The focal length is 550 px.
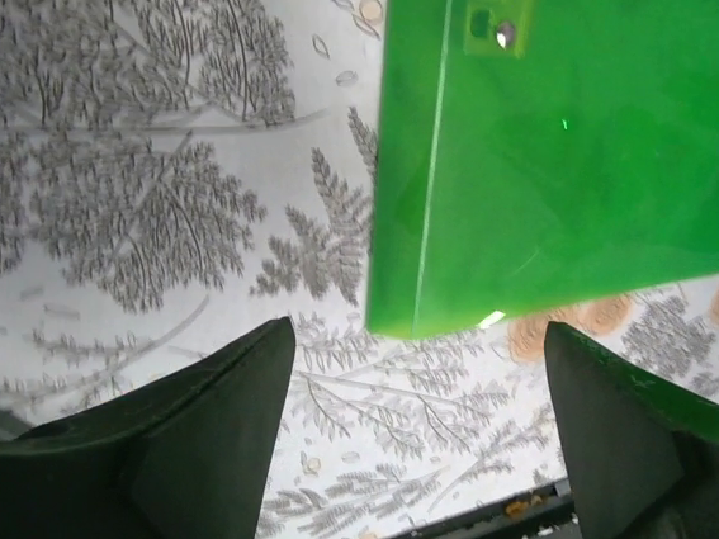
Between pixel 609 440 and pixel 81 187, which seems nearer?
pixel 609 440

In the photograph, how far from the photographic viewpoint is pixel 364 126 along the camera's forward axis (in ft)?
0.594

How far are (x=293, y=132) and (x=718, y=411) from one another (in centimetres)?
13.9

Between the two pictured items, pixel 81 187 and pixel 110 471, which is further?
pixel 81 187

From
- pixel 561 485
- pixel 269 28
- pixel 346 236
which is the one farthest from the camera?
pixel 561 485

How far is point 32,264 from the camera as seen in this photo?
16.6 centimetres

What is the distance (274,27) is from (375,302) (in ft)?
0.337

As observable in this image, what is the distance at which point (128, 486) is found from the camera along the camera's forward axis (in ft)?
0.234

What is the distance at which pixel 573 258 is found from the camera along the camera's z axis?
239 mm

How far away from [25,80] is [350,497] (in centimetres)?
20.4

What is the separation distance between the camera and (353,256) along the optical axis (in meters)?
0.201

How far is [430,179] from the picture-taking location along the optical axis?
0.641ft

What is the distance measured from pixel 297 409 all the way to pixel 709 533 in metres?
0.175

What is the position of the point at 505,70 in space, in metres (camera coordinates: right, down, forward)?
(0.052, -0.070, 0.187)

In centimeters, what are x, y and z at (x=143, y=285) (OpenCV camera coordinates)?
(-6.7, 0.5, 18.0)

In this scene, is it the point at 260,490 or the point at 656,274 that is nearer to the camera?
the point at 260,490

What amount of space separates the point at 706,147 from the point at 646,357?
12.0 centimetres

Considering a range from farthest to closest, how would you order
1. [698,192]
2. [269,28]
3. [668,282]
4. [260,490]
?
1. [668,282]
2. [698,192]
3. [269,28]
4. [260,490]

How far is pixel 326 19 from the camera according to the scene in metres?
0.163

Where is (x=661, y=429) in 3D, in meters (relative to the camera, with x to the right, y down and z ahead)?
(0.043, 0.023, 0.074)

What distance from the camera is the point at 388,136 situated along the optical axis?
0.185 metres

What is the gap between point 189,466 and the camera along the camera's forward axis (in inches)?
3.50

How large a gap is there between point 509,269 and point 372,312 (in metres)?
0.063
